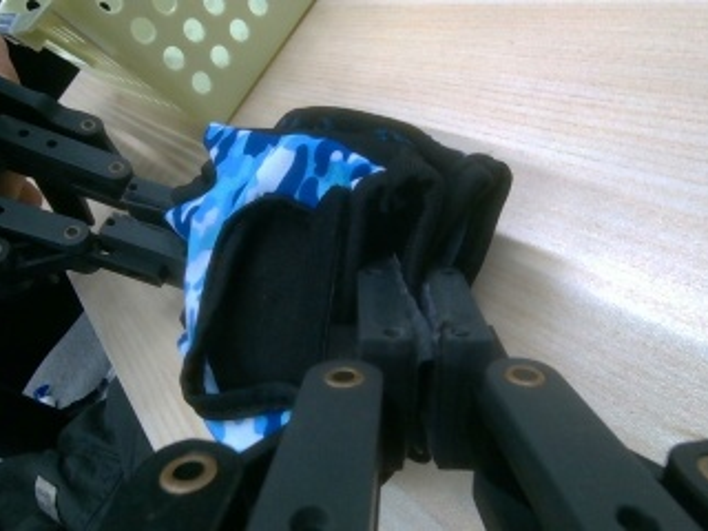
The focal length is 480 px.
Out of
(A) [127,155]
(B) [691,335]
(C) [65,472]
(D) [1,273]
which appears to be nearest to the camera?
(B) [691,335]

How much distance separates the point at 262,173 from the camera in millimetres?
117

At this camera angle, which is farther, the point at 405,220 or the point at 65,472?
the point at 65,472

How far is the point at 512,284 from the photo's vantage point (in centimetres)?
11.5

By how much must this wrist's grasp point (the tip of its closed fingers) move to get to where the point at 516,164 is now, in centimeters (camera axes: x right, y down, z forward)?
(3.4, -3.4, 1.8)

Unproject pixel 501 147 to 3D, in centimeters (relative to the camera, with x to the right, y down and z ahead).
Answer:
(4.2, -3.4, 13.6)

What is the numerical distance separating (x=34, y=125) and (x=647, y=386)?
0.20m

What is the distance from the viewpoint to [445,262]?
9.6 cm

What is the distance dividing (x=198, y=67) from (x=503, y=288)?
0.17m

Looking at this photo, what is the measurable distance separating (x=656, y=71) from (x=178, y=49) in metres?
0.18

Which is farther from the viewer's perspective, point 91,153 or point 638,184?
point 91,153

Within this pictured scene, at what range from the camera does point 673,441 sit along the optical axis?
0.277 ft

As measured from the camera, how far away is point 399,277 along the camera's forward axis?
91 mm

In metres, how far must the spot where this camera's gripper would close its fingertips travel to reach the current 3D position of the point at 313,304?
0.02

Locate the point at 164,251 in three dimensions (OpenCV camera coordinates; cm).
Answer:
(-6.3, -0.5, 16.0)

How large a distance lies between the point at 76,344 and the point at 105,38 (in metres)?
1.67

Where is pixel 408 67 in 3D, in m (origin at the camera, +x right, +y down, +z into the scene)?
(0.020, -0.073, 0.178)

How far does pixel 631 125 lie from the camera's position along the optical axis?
11.6 centimetres

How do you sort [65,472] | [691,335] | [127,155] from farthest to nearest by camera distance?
1. [65,472]
2. [127,155]
3. [691,335]

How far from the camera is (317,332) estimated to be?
94 millimetres

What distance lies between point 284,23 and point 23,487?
36.0 cm

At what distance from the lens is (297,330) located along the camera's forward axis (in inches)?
3.85

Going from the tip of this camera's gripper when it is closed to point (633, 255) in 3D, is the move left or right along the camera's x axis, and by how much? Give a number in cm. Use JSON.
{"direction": "right", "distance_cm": 5.0}

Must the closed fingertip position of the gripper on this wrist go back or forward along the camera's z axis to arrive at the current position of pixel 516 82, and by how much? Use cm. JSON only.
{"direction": "forward", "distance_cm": 3.1}

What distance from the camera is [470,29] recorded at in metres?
0.17

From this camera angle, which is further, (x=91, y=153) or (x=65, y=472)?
(x=65, y=472)
